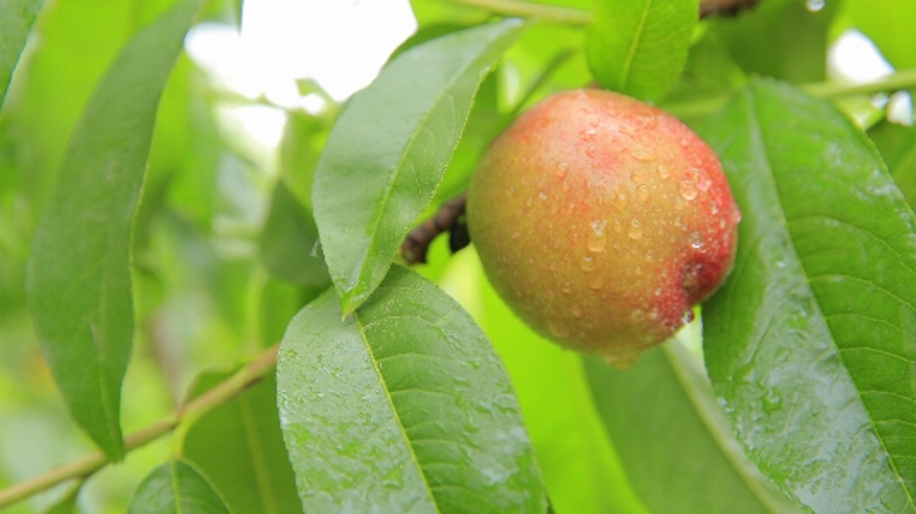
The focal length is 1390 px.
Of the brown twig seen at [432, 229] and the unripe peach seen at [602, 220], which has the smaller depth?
The unripe peach is in front.

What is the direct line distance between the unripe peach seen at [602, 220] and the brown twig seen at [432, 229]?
About 2.1 in, straight-line.

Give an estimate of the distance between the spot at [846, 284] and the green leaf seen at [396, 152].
I'd say 3.5 in.

